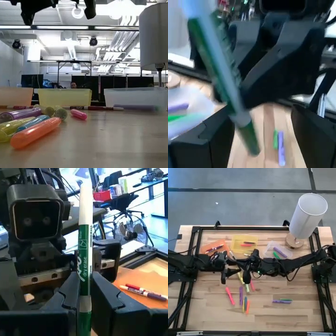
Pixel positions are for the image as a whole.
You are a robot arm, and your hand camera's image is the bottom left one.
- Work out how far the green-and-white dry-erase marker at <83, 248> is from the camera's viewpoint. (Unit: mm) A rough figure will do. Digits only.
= 95
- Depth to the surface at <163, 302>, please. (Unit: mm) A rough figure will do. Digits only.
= 421
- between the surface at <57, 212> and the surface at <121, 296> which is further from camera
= surface at <57, 212>
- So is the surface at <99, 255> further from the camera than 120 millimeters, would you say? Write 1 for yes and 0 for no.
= 1
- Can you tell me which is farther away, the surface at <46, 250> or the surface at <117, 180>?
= surface at <117, 180>
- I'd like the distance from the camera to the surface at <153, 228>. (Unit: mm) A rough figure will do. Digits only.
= 2916
